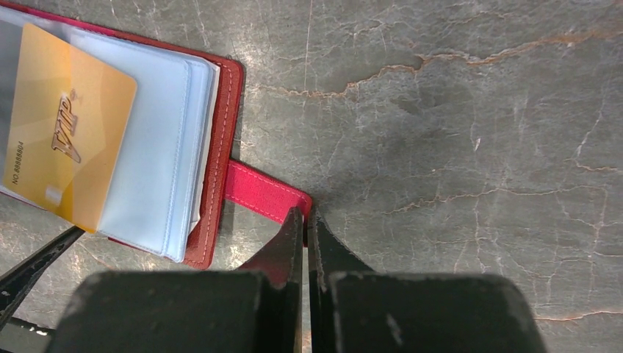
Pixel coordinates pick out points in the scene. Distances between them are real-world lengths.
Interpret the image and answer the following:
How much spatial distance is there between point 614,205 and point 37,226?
30.2 cm

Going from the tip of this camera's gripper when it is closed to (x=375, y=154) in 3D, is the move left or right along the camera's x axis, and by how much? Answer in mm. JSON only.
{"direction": "right", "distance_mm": 30}

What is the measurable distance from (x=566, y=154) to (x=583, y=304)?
76 mm

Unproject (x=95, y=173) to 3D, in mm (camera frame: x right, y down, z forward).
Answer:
(-102, -2, 150)

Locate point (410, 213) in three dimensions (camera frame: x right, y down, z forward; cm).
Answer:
(4.6, 1.6, 14.4)

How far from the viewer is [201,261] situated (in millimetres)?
172

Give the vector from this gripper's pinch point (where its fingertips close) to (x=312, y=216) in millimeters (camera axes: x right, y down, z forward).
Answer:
(3, -1, -20)

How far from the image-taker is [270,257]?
0.285 feet

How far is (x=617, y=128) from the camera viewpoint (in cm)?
11.4

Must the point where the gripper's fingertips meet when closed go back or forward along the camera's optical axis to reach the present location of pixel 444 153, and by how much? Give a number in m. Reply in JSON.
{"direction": "back", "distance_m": 0.019}

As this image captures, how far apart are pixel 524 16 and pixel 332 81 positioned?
0.069 metres

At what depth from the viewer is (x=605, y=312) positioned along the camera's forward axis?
144mm

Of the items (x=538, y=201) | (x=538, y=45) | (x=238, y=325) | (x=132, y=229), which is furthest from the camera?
(x=132, y=229)

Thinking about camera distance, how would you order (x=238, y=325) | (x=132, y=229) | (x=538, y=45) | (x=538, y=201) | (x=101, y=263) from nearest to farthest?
1. (x=238, y=325)
2. (x=538, y=45)
3. (x=538, y=201)
4. (x=132, y=229)
5. (x=101, y=263)

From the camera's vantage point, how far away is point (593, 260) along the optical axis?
0.135 m

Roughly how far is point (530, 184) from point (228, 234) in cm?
14.2

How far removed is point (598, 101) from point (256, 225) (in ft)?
0.489

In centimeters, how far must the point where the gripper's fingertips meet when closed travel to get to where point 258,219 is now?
2.8

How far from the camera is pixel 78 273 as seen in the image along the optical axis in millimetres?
209

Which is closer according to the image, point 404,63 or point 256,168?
point 404,63

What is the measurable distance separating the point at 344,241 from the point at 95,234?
151mm

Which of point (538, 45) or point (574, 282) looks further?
point (574, 282)

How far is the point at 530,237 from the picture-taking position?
137 mm

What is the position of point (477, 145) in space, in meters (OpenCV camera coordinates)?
(0.067, -0.013, 0.126)

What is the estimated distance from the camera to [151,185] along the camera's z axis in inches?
5.78

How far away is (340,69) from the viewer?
0.125 m
